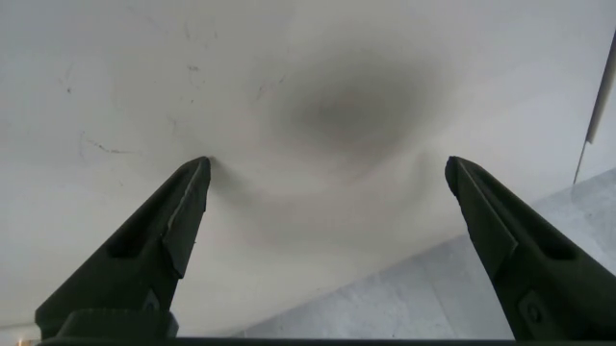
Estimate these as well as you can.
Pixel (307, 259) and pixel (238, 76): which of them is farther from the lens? pixel (307, 259)
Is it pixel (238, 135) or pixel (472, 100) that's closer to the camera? pixel (238, 135)
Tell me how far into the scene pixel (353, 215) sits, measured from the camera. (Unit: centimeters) roughly 21.3 centimeters
